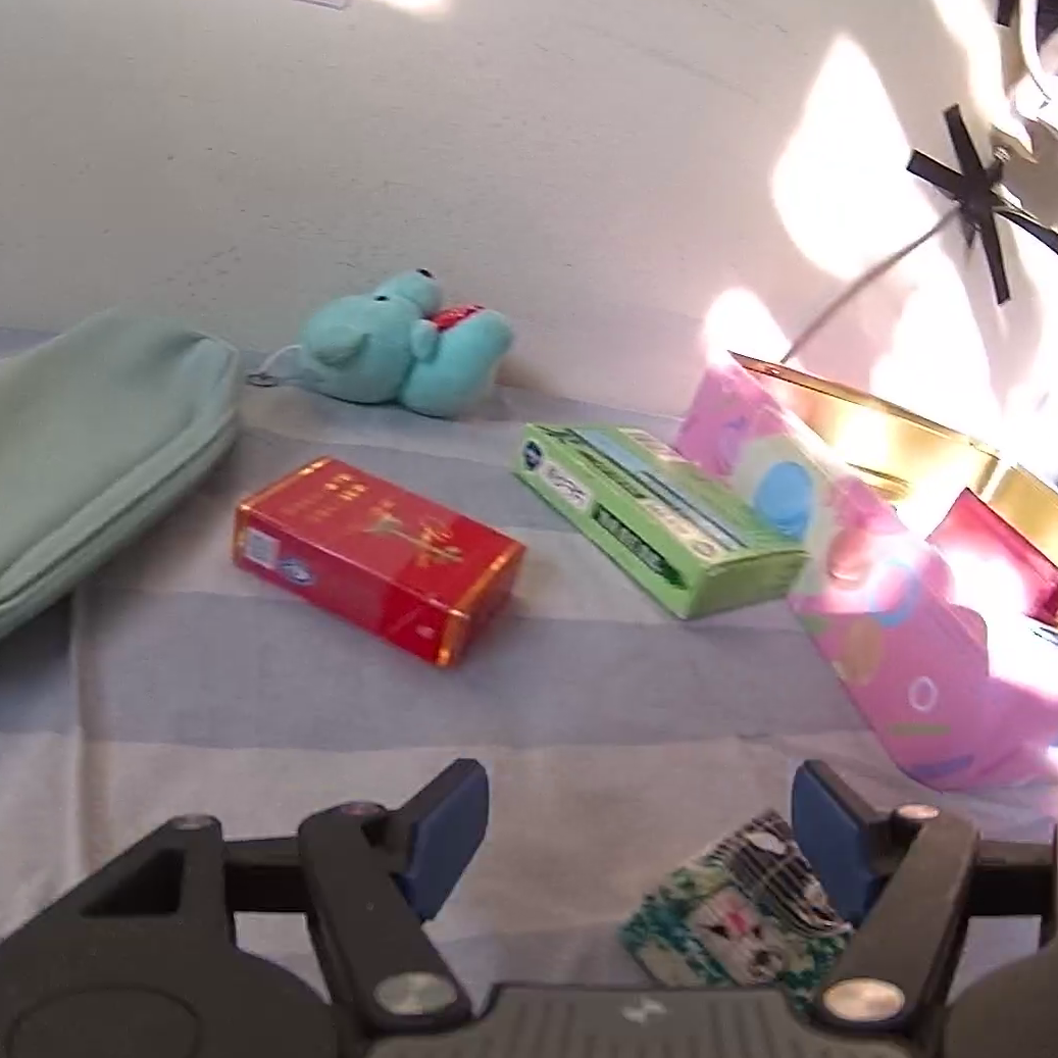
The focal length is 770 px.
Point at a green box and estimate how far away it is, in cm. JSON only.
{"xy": [658, 514], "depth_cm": 32.0}
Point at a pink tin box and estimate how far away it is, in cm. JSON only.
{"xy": [913, 657], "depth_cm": 28.5}
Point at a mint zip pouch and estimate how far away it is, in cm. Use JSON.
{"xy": [26, 494], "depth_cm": 18.6}
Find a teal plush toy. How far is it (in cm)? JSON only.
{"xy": [408, 346], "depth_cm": 35.5}
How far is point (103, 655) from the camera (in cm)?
18.2
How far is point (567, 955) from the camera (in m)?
0.17
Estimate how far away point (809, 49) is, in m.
0.40
